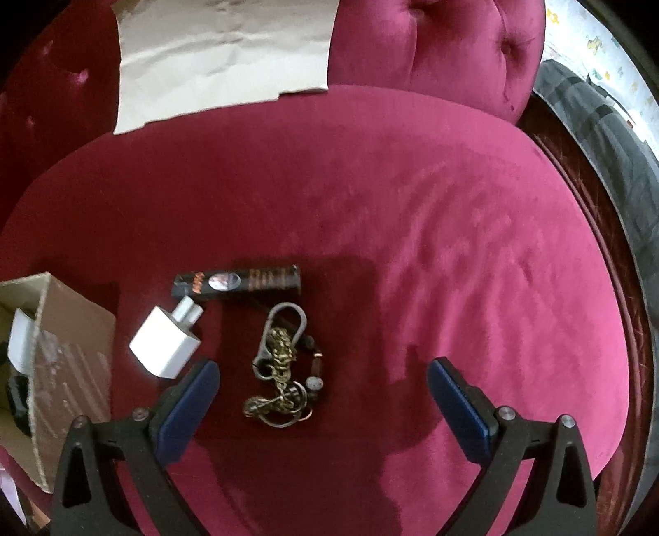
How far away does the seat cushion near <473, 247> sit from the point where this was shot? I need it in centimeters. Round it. Approx. 17 cm
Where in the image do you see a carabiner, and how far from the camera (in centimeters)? <265, 342>, 13 cm
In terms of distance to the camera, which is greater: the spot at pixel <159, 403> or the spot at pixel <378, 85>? The spot at pixel <378, 85>
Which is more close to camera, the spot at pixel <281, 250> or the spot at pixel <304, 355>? The spot at pixel <304, 355>
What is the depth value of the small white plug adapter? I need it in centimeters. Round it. Approx. 11 cm
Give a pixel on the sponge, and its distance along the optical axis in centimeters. I can't find the sponge in this picture.
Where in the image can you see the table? I'd need a view that shows the table, and this one doesn't.
